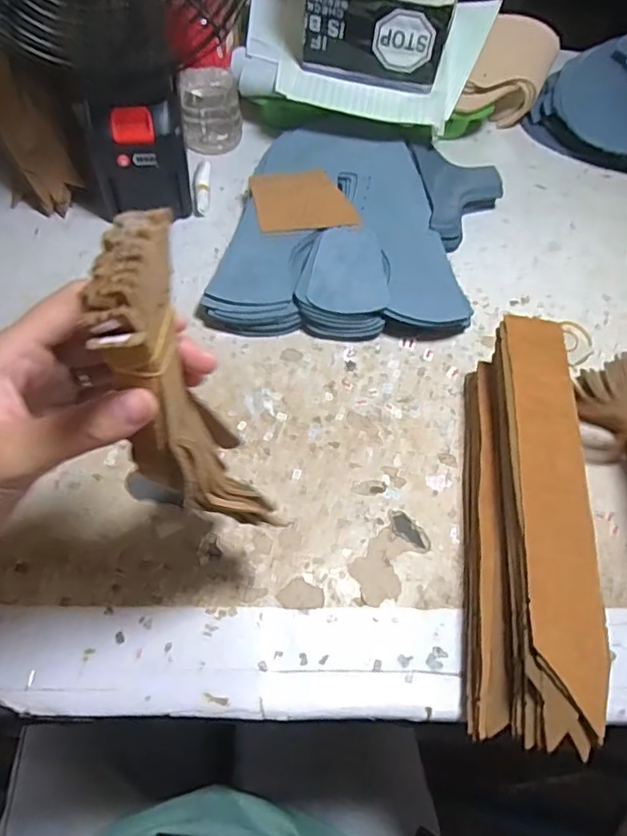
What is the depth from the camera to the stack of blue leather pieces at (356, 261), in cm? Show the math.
Edges: (197, 307), (471, 307)
Physical span parallel to the image plane ≈ 24.1 cm
Apparent span = 471 − 197 = 274 px
Focal length ≈ 590 px
Depth = focal length × physical span / apparent span = 590 × 24.1 / 274 = 51.9 cm
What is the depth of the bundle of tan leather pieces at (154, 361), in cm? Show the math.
Edges: (128, 212), (239, 522)
Physical span parallel to the image plane ≈ 14.2 cm
Apparent span = √((239 − 128)² + (522 − 212)²) = 329 px
Depth = focal length × physical span / apparent span = 590 × 14.2 / 329 = 25.5 cm
